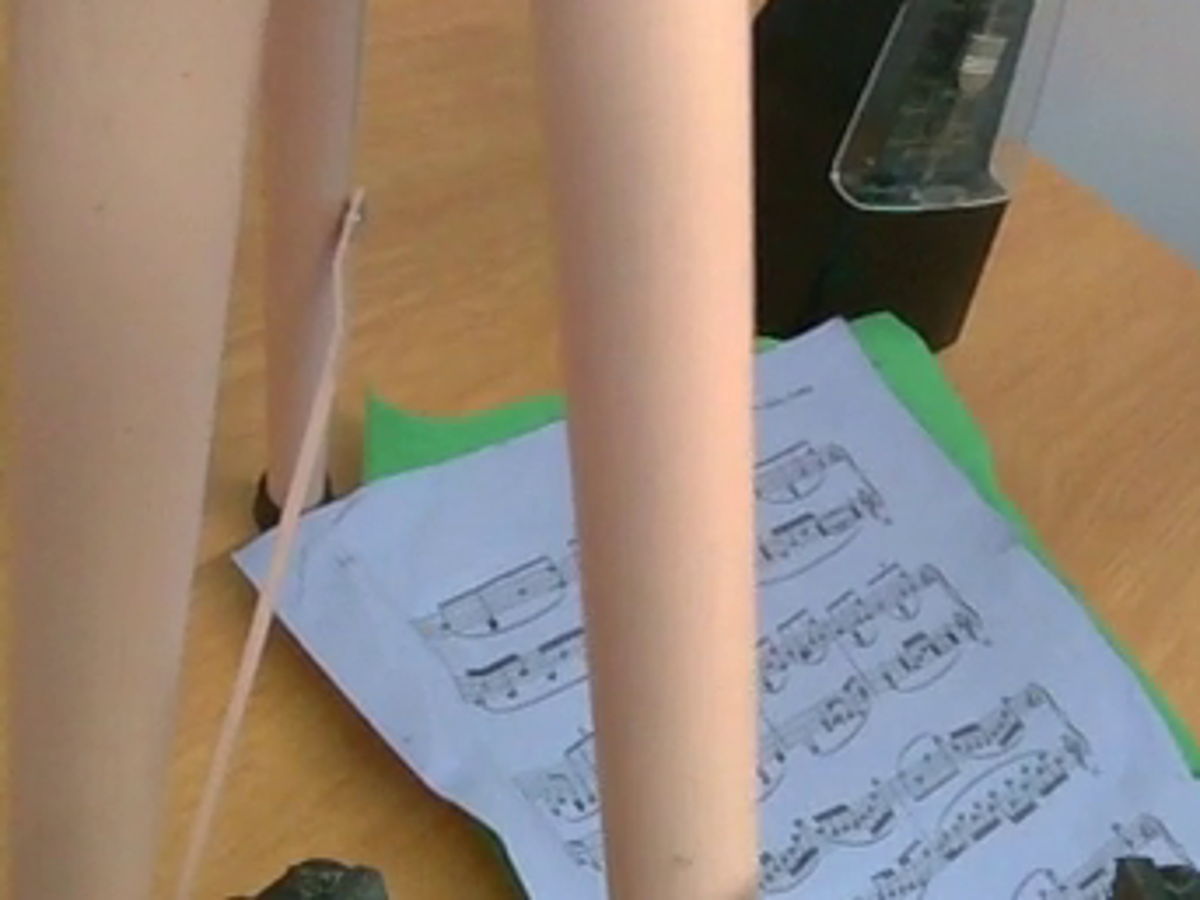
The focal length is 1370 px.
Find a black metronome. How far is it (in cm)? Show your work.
Pixel: (907, 26)
Endpoints: (772, 0), (1042, 75)
Span in the image = √((1042 - 772)² + (75 - 0)²) = 280 px
Physical span ≈ 9.3 cm
Depth = focal length × physical span / span in the image = 1370 × 9.3 / 280 = 45.5 cm
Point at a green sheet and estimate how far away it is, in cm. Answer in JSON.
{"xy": [404, 439], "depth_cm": 37.3}
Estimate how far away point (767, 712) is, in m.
0.35
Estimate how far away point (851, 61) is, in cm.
44.0
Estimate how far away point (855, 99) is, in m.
0.44
